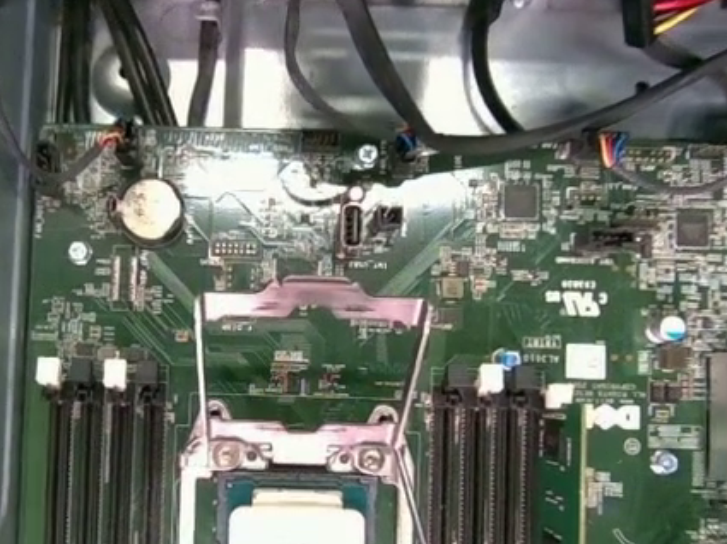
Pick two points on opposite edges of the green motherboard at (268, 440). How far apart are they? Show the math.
Actual size ≈ 22.5 cm
Endpoints: (23, 436), (707, 449)
Size in the image = √((707 - 23)² + (449 - 436)²) = 684 px
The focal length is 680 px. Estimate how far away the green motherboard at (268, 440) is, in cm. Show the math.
Depth = focal length × actual size / size in the image = 680 × 22.5 / 684 = 22.4 cm
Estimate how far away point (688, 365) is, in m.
0.22
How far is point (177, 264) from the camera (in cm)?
22.5
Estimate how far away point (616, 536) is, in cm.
22.1
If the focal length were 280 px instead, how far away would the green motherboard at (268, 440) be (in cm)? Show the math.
Depth = focal length × actual size / size in the image = 280 × 22.5 / 684 = 9.2 cm
